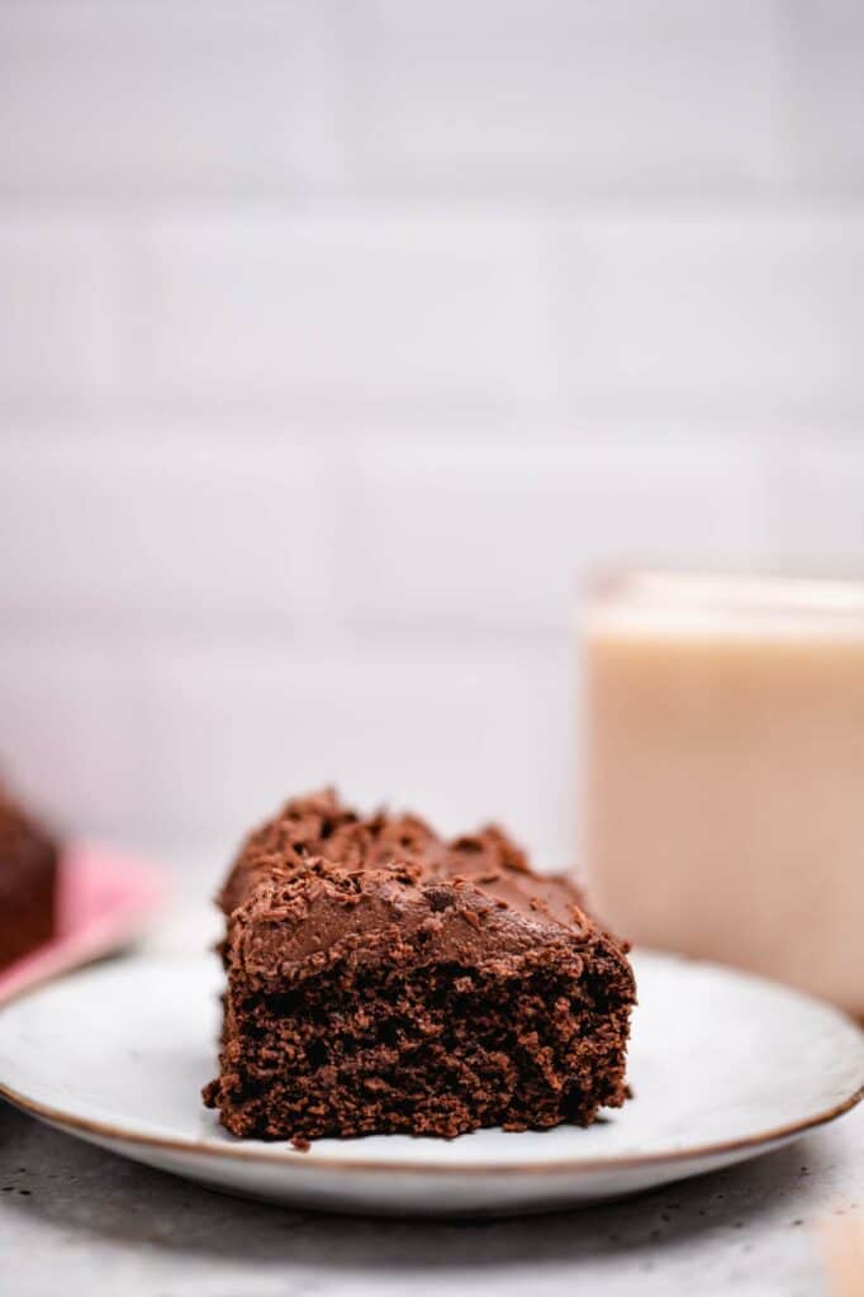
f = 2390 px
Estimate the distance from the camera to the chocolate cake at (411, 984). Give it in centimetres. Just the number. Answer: 38.2
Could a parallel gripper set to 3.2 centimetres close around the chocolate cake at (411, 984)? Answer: no
